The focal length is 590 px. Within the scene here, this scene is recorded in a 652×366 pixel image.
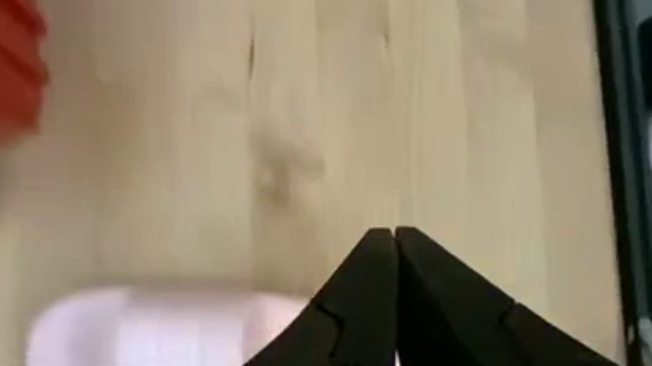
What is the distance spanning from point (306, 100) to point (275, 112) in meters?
0.021

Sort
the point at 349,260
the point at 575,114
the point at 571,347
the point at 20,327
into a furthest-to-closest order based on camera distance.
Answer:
the point at 575,114
the point at 20,327
the point at 349,260
the point at 571,347

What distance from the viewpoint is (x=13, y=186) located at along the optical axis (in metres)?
0.343

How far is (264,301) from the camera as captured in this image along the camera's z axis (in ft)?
1.144

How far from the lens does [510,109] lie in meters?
0.384

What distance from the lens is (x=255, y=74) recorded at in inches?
14.37

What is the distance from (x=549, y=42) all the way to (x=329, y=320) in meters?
0.373

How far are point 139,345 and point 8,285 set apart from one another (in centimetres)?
10.0

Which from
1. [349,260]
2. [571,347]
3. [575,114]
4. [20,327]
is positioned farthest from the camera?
[575,114]

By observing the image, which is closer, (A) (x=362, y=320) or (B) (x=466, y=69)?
(A) (x=362, y=320)

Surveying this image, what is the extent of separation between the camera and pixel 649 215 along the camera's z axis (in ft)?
1.266

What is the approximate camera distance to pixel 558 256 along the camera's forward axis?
381mm

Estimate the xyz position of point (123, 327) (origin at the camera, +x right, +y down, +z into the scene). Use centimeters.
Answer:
(-10.6, 7.5, 30.8)

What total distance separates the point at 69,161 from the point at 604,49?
353 millimetres

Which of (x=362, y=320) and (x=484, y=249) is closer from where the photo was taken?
(x=362, y=320)

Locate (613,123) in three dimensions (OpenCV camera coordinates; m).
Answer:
(0.190, -0.040, 0.385)

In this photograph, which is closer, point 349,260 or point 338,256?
point 349,260

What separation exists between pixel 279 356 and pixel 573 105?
0.377 m

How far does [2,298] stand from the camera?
338 millimetres

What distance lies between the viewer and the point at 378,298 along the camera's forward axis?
7.8cm

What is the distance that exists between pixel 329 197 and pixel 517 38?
166 millimetres

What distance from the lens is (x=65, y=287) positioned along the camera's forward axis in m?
0.343

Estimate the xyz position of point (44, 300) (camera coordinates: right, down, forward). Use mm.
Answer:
(-164, 68, 341)
